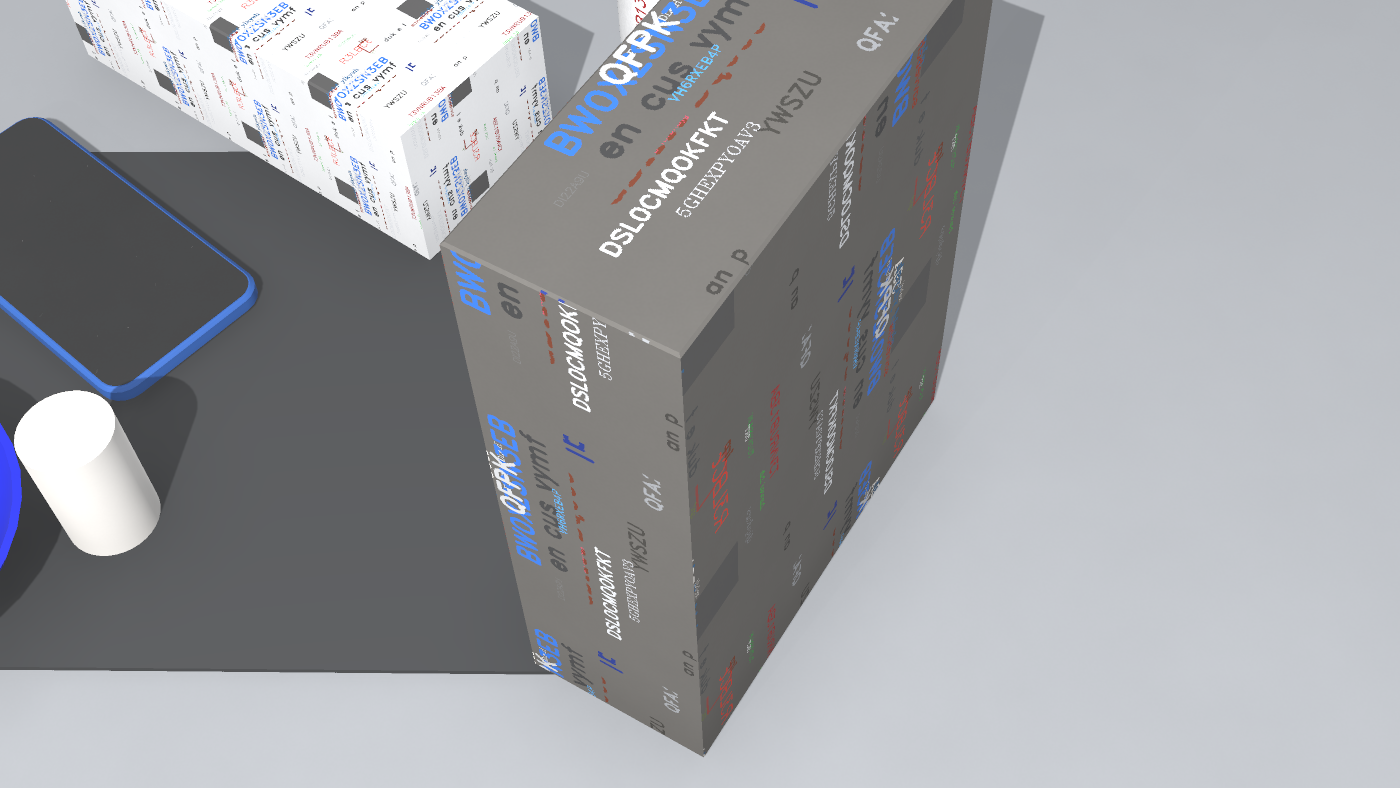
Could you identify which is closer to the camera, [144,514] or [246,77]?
[144,514]

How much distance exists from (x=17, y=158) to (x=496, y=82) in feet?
0.681

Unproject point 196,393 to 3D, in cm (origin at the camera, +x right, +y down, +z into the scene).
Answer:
(-18.6, 0.0, 63.2)

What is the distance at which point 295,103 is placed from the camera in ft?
2.116

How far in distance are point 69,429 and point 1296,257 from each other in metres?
0.452

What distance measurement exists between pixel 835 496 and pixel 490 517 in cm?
12.7

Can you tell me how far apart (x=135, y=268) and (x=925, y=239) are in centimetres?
32.0

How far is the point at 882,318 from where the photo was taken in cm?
50.7

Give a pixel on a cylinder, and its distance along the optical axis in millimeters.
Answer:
(88, 472), 554 millimeters

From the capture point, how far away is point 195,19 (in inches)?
25.55

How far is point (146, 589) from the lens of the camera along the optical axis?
0.584 metres

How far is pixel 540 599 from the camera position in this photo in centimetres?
51.9

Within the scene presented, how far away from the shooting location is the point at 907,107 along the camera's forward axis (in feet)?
1.443

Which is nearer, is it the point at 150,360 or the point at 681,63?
the point at 681,63

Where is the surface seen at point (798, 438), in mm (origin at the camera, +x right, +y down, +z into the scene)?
(28, 13, 482)

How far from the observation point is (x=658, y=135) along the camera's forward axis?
40.9 centimetres

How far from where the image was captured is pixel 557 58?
73.4 centimetres

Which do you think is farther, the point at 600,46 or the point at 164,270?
the point at 600,46
